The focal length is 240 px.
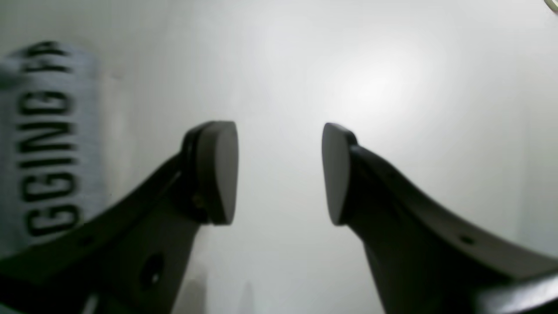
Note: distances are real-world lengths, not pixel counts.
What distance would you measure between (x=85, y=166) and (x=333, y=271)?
261mm

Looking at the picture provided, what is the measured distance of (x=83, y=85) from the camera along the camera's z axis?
0.226 metres

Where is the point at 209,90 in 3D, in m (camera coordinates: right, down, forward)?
(-0.075, -0.072, 0.255)

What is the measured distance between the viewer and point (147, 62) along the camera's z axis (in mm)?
244

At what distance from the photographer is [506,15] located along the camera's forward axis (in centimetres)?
36.1

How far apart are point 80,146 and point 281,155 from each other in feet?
0.611

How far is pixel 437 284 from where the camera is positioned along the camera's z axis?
0.171 feet

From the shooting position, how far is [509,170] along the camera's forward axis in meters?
0.322

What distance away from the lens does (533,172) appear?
32.8 centimetres

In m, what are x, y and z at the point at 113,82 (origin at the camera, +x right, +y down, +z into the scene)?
(-0.163, -0.074, 0.234)

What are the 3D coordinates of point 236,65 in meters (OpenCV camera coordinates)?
(-0.048, -0.102, 0.265)

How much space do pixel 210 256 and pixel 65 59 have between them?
231mm

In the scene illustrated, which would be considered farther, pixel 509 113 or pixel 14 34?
pixel 509 113

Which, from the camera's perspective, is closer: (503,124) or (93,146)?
(93,146)

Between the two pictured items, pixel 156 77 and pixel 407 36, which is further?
pixel 407 36

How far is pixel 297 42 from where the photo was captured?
0.286 metres

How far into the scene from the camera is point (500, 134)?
0.326 meters

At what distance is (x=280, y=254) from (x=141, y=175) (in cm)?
15.9

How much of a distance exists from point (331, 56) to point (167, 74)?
0.621 feet

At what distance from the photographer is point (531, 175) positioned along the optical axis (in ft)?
1.074

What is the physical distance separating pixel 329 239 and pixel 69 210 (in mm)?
242
